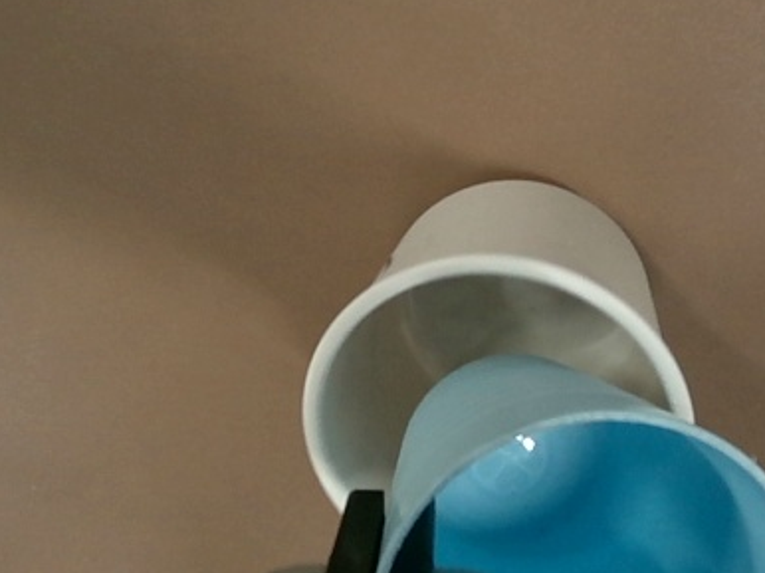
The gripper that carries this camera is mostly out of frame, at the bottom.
(1) Which way is the blue cup near (x=611, y=546), left or right of the gripper jaws? Reply in plain English.
Solution: To grasp the blue cup near (x=611, y=546), the jaws have to slide right.
(2) Question for the scene: gripper goes 20 mm ahead in its facing direction — is the blue cup near (x=611, y=546) still beyond it? (Y/N)
Solution: Y
